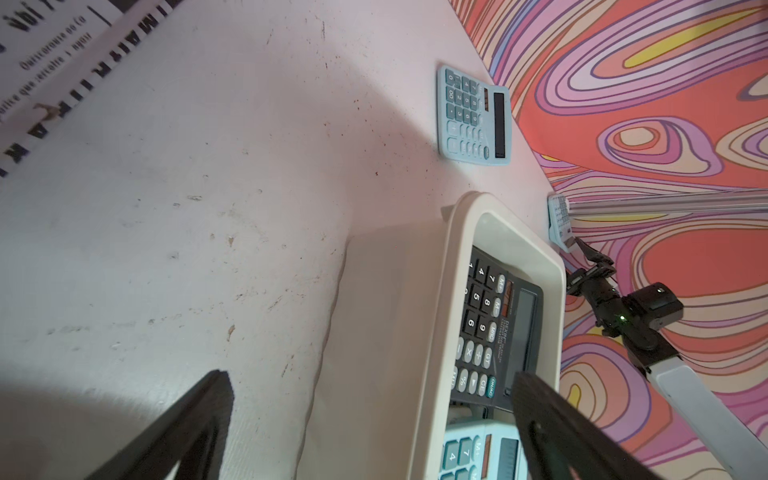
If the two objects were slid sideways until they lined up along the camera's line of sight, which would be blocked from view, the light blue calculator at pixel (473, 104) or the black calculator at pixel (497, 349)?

the light blue calculator

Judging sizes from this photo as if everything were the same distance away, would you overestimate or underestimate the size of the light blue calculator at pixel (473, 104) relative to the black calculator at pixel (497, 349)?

underestimate

